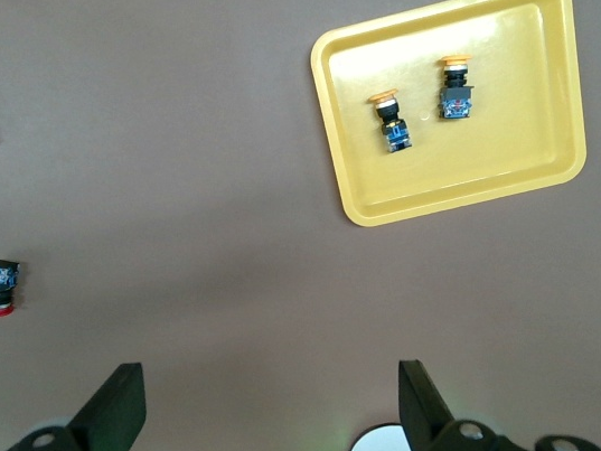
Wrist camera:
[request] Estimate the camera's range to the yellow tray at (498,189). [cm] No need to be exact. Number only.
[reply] 59
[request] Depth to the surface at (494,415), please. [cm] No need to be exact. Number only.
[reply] 71
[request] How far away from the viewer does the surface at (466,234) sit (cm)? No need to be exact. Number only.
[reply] 63
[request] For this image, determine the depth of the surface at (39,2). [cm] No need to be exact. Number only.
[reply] 56
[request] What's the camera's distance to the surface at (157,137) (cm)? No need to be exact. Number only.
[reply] 60
